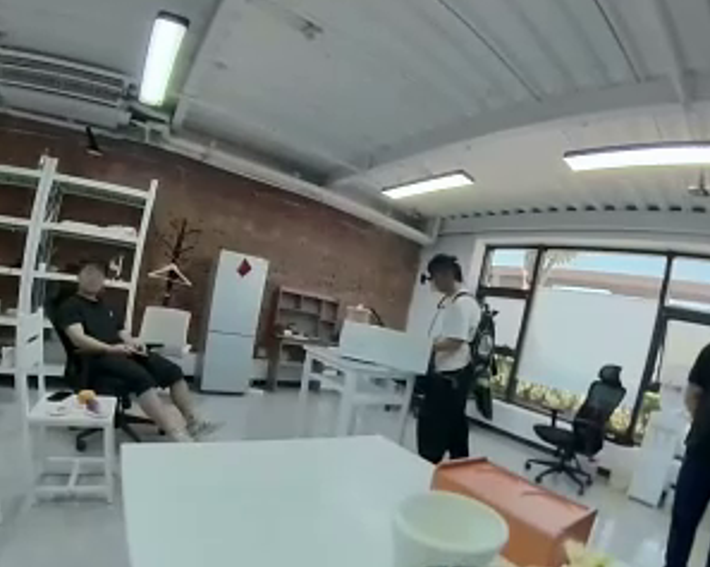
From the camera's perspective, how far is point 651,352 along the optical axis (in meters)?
2.842

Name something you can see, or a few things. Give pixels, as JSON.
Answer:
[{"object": "vase", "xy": [453, 532]}]

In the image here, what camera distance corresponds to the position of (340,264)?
16.531ft

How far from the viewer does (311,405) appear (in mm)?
3951

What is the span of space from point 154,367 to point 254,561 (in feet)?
7.584

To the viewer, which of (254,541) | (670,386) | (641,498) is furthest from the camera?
(670,386)

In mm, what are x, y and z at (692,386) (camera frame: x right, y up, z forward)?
(1564, -387, 1182)

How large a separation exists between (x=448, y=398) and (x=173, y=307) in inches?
125.26

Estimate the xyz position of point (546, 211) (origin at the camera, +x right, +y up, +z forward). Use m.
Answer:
(2.210, 0.961, 4.027)

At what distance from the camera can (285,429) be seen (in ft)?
9.862

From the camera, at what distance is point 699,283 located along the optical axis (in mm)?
2662

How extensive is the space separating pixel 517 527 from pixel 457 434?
2.039 meters

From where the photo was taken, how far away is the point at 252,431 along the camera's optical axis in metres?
2.821

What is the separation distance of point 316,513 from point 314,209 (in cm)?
459.5

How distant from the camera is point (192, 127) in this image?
3.997 meters

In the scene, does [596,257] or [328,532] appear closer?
[328,532]

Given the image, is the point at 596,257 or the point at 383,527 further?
the point at 596,257

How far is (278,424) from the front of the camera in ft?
10.157
